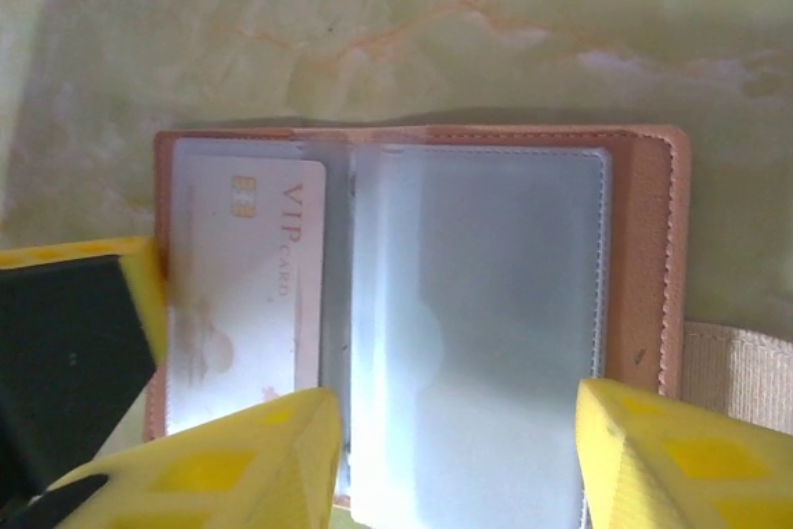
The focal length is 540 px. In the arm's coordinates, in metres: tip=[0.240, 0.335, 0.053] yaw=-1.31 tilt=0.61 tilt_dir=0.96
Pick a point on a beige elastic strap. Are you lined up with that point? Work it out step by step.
Beige elastic strap: at (774, 377)
Spot straight below the gripper: (520, 355)
Error right in the image ≈ 0.052 m
Error up in the image ≈ -0.003 m
Image right, in the arm's axes = (cos(yaw), sin(yaw)) = (cos(-1.31), sin(-1.31)) = (0.258, -0.966)
Image up, in the arm's axes = (-sin(yaw), cos(yaw)) = (0.966, 0.258)
Move = error right * image right + error up * image up = 0.052 * (0.258, -0.966) + (-0.003) * (0.966, 0.258) = (0.011, -0.051) m
Goal = tip + move = (0.240, 0.335) + (0.011, -0.051) = (0.251, 0.284) m
Distance to move = sqrt(0.011^2 + (-0.051)^2) = 0.052 m
Lined up (within 0.02 m)? 0.052 >= 0.02, so no
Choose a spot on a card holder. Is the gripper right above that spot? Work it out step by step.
Card holder: at (640, 237)
Spot straight below the gripper: (520, 355)
Error right in the image ≈ 0.027 m
Error up in the image ≈ 0.027 m
Image right, in the arm's axes = (cos(yaw), sin(yaw)) = (cos(-1.31), sin(-1.31)) = (0.258, -0.966)
Image up, in the arm's axes = (-sin(yaw), cos(yaw)) = (0.966, 0.258)
Move = error right * image right + error up * image up = 0.027 * (0.258, -0.966) + 0.027 * (0.966, 0.258) = (0.033, -0.019) m
Goal = tip + move = (0.240, 0.335) + (0.033, -0.019) = (0.273, 0.316) m
Distance to move = sqrt(0.033^2 + (-0.019)^2) = 0.038 m
Lined up (within 0.02 m)? 0.038 >= 0.02, so no
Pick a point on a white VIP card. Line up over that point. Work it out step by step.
White VIP card: at (245, 280)
Spot straight below the gripper: (520, 355)
Error right in the image ≈ -0.080 m
Error up in the image ≈ 0.015 m
Image right, in the arm's axes = (cos(yaw), sin(yaw)) = (cos(-1.31), sin(-1.31)) = (0.258, -0.966)
Image up, in the arm's axes = (-sin(yaw), cos(yaw)) = (0.966, 0.258)
Move = error right * image right + error up * image up = -0.080 * (0.258, -0.966) + 0.015 * (0.966, 0.258) = (-0.006, 0.081) m
Goal = tip + move = (0.240, 0.335) + (-0.006, 0.081) = (0.234, 0.416) m
Distance to move = sqrt((-0.006)^2 + 0.081^2) = 0.081 m
Already lined up (within 0.02 m)? 0.081 >= 0.02, so no
